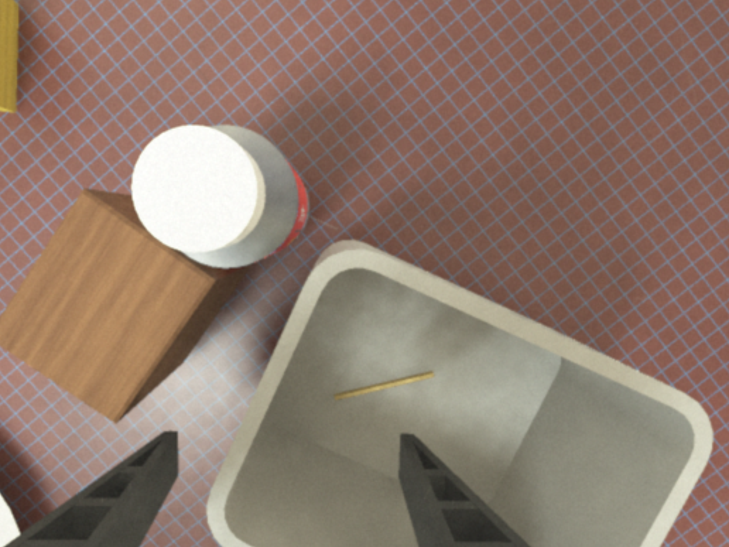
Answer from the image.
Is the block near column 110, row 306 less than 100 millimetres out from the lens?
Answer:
No.
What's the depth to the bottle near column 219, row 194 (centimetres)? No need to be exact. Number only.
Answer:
10
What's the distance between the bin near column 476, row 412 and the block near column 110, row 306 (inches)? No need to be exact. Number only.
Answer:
6
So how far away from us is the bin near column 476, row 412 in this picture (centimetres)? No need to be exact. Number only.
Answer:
22
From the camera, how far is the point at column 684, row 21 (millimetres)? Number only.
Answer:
206
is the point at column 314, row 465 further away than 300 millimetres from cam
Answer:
No.
